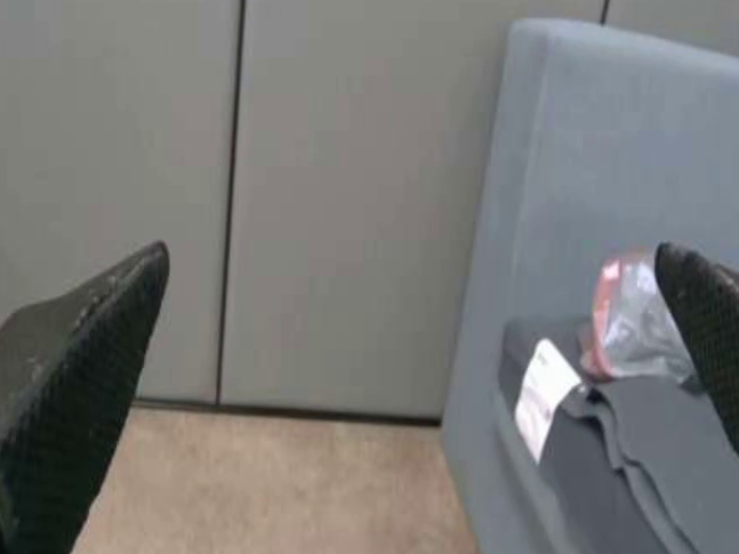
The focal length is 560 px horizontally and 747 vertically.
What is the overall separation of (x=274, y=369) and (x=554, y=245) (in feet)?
1.571

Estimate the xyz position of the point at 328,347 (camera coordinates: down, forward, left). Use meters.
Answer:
(0.091, 0.953, 0.073)

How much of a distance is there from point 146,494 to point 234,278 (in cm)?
26.9

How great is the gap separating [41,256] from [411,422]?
25.79 inches

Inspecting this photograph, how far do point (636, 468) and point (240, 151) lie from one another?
1.996 ft

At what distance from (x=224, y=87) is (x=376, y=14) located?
0.779 feet

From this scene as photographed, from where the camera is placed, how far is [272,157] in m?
0.843

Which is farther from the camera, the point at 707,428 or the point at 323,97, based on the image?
the point at 323,97

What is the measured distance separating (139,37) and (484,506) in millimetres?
710

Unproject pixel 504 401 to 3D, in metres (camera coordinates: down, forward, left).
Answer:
(0.127, 0.762, -0.182)

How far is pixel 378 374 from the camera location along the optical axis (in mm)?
985

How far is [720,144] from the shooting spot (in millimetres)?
832

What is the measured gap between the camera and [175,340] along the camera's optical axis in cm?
90.1

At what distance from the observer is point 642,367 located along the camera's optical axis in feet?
2.142

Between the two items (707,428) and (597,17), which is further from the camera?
(597,17)

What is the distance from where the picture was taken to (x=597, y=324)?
0.676 meters

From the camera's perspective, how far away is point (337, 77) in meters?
0.825

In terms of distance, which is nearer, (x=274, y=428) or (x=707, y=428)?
(x=707, y=428)

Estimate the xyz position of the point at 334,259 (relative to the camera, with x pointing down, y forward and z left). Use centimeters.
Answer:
(-2.1, 90.9, 6.0)

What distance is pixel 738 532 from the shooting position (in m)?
0.482

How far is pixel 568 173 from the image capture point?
792 millimetres
